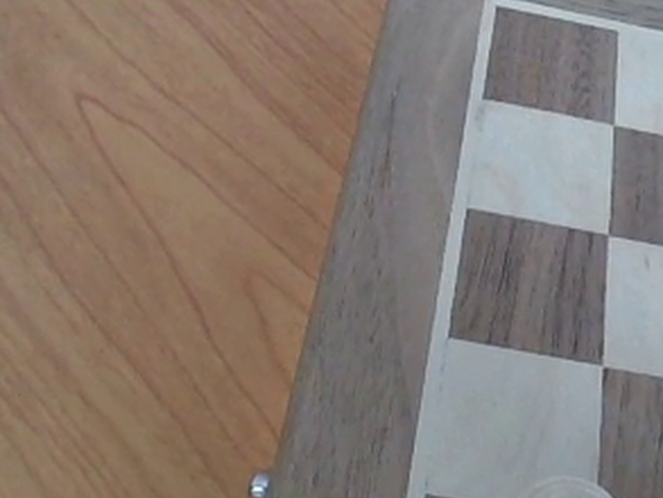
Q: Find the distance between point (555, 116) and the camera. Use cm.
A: 19.6 cm
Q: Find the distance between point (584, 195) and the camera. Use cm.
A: 18.4 cm
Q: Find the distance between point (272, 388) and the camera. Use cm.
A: 18.4 cm
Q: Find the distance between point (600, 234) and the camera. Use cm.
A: 17.9 cm
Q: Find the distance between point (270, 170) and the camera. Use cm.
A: 21.6 cm
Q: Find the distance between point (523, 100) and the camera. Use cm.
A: 19.9 cm
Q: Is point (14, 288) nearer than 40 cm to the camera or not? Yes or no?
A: yes
